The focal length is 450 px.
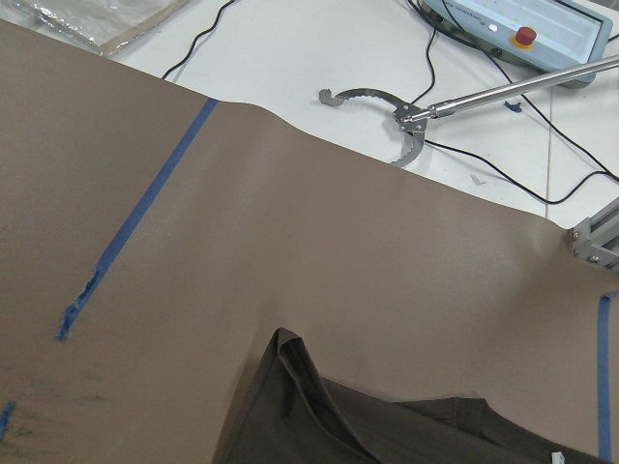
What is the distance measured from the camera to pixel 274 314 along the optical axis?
0.341 metres

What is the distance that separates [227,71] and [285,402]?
461 millimetres

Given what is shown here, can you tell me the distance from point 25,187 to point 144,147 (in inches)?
3.87

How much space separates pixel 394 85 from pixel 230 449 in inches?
21.19

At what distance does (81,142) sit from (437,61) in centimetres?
53.9

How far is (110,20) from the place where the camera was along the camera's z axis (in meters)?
0.602

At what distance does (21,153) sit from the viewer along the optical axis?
375 mm

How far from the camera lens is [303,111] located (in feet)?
1.953

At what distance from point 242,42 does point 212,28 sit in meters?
0.049

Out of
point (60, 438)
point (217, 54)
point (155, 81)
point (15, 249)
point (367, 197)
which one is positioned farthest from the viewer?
point (217, 54)

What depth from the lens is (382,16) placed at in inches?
28.88

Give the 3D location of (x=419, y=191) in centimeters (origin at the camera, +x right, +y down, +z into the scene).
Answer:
(10.3, -4.0, 42.6)

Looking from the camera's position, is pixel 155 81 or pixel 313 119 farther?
pixel 313 119

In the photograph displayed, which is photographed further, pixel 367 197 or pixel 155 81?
pixel 155 81

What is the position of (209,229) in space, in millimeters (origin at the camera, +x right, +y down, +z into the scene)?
(-82, -4, 368)

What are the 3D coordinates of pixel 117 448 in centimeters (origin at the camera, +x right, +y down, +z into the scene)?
(-12.0, 13.3, 28.0)

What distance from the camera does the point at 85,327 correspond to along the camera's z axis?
12.33 inches

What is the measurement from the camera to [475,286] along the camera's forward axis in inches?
15.09

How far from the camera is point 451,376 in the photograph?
13.36 inches

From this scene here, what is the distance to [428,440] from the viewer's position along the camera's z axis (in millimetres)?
313

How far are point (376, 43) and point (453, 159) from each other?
23.4 cm

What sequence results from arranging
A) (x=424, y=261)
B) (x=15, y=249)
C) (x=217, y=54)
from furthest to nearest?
(x=217, y=54) > (x=424, y=261) > (x=15, y=249)

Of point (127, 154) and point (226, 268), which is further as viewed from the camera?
point (127, 154)
